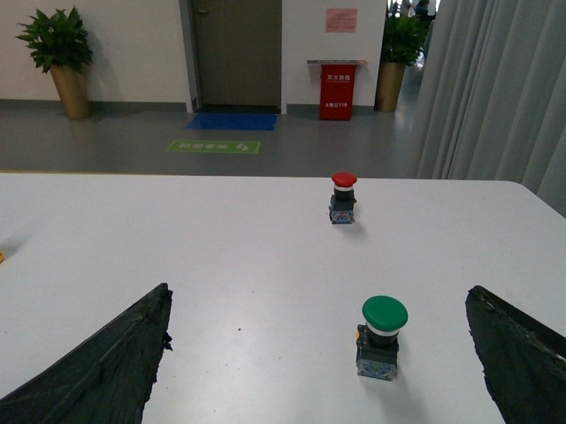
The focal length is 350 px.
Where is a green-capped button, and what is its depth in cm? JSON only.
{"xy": [386, 314], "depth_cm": 28.4}
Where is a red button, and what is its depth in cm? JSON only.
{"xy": [342, 178], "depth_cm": 52.6}
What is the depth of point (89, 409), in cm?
6.4
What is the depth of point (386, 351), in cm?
30.2
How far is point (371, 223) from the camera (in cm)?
55.4
